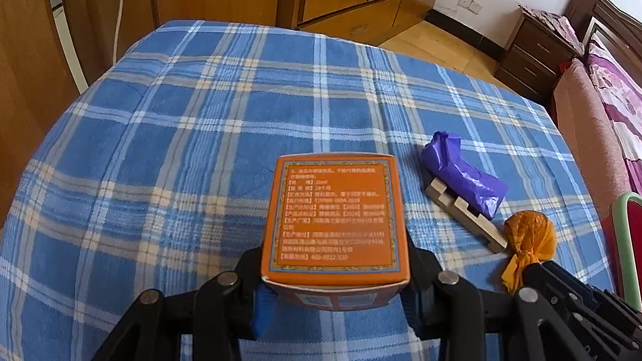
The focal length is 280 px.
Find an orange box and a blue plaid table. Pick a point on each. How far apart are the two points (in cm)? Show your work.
Orange box: at (337, 217), depth ≈ 8.4 cm
Blue plaid table: at (188, 137), depth ≈ 17.7 cm
Gap across the image ≈ 11.4 cm
Depth gap = 17.7 - 8.4 = 9.3 cm
Total distance = √(gap across the image² + depth gap²) = √(11.4² + 9.3²) = 14.7 cm
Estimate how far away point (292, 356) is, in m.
0.110
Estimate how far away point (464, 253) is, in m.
0.167
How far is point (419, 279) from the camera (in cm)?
7.6
